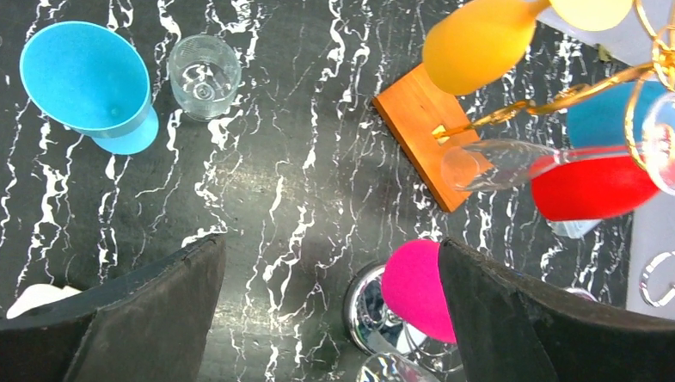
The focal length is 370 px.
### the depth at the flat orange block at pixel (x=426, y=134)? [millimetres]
About 566 mm.

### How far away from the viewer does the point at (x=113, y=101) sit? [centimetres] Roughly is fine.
About 38 cm.

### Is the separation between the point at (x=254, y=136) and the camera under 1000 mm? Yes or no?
Yes.

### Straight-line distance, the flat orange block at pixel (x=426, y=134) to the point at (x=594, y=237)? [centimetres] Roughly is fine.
About 44 cm.

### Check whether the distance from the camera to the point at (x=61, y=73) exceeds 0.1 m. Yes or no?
Yes.

